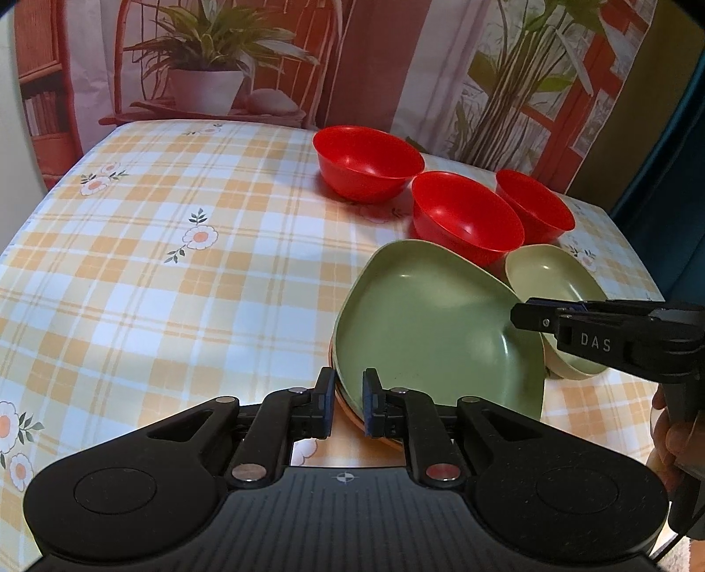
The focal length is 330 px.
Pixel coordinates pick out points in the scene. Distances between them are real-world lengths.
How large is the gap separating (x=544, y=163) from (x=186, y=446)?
2.297 ft

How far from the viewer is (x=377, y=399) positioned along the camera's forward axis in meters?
0.109

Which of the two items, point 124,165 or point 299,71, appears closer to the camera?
point 124,165

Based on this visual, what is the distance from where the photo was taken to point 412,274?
0.747 ft

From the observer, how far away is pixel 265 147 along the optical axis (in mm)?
387

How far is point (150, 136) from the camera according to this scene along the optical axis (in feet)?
1.217

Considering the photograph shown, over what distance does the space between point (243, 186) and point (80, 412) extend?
0.267 metres

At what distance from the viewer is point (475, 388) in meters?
0.208

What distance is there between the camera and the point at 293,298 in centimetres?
24.9

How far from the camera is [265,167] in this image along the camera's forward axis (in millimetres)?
355

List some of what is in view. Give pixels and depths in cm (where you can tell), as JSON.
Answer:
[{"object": "green plate", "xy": [423, 321], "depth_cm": 22.0}, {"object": "orange plate", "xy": [353, 416]}]

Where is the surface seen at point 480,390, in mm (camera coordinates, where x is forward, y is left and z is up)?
(207, -93, -64)

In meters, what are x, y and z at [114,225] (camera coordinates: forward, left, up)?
(0.258, 0.225, 0.071)

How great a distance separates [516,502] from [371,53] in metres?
0.567

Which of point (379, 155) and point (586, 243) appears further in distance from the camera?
point (586, 243)

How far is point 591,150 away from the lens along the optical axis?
0.486 m

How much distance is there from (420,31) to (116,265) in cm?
51.9

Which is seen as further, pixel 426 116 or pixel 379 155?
pixel 426 116
